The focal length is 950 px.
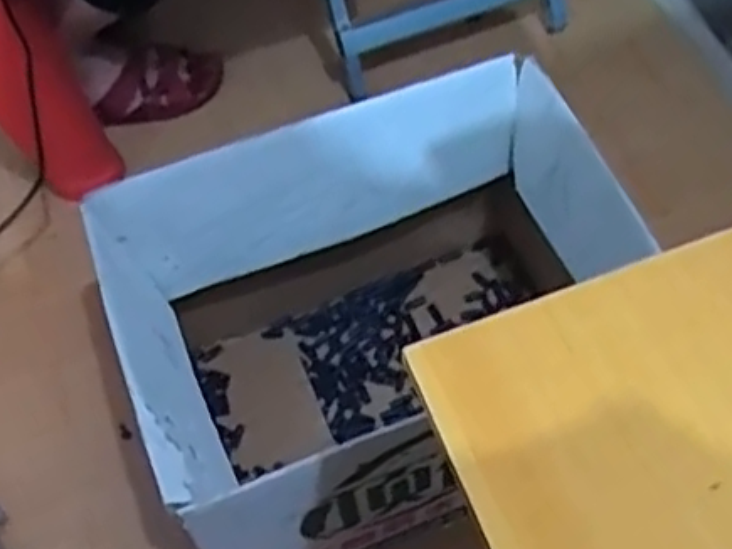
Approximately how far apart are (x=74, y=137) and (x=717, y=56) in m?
0.79

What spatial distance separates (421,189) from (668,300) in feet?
1.56

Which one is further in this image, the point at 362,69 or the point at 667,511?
the point at 362,69

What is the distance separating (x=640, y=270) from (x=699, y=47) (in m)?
0.89

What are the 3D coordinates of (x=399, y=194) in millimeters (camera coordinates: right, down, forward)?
(31, -72, 860)

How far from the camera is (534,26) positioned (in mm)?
1236

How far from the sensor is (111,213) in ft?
2.52

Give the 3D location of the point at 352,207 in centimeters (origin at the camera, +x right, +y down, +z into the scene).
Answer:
(-1.2, -5.9, 85.0)

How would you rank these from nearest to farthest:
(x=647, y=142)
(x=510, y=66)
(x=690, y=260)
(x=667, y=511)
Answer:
(x=667, y=511) < (x=690, y=260) < (x=510, y=66) < (x=647, y=142)

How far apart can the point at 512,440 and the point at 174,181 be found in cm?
46.1

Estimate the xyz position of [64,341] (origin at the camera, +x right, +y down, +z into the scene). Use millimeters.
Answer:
(-306, 68, 962)

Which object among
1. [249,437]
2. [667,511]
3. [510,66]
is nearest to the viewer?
[667,511]

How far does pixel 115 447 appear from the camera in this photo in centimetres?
96.3

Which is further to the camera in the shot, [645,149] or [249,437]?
[645,149]

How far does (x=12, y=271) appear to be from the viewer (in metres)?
1.07

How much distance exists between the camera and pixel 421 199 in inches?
34.40

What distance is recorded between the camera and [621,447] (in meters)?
0.37

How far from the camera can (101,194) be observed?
755mm

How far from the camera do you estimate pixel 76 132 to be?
109.6cm

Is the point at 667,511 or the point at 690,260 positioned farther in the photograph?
the point at 690,260

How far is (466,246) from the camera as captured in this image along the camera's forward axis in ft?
3.44

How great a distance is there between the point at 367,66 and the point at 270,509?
2.259 ft

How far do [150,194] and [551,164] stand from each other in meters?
0.34
